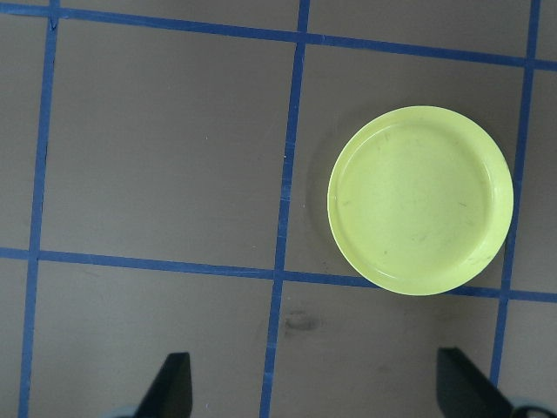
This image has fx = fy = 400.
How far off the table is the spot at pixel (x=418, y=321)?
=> 0 millimeters
